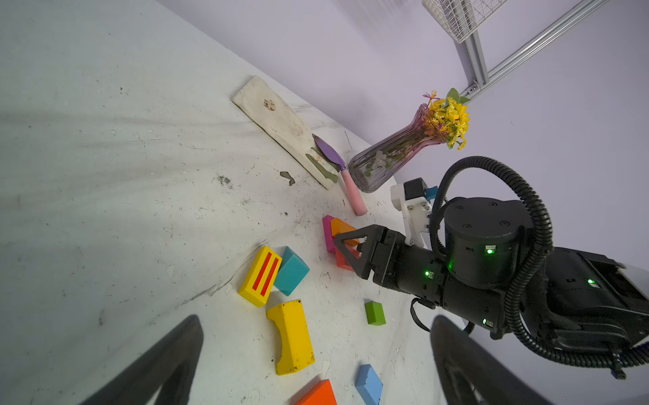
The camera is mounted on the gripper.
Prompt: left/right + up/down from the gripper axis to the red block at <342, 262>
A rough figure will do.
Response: Right: 4 centimeters; down: 15 centimeters.

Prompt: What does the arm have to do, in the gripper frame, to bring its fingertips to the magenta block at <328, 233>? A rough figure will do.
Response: Right: 2 centimeters; down: 14 centimeters; forward: 26 centimeters.

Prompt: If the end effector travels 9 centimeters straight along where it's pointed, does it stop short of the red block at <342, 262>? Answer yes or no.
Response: Yes.

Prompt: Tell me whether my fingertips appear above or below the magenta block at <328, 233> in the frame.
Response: Below.

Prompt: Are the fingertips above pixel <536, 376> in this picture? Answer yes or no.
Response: Yes.

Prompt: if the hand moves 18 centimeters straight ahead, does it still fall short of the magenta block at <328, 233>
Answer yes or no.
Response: Yes.

